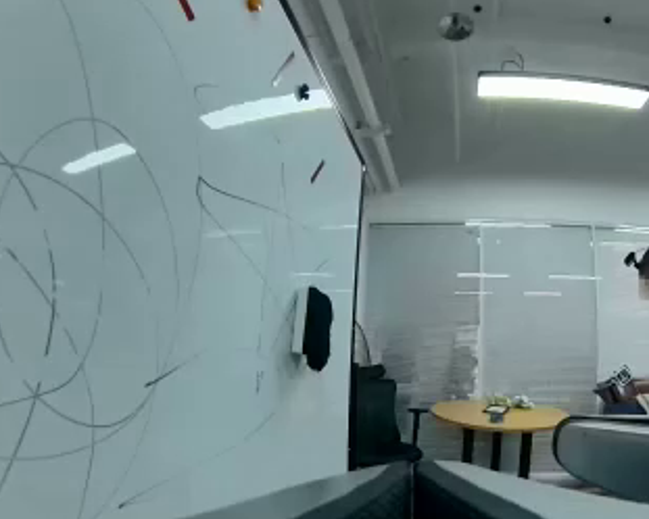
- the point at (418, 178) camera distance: 9.8 ft
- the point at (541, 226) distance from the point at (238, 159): 9.6 ft
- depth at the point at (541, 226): 8.0 ft
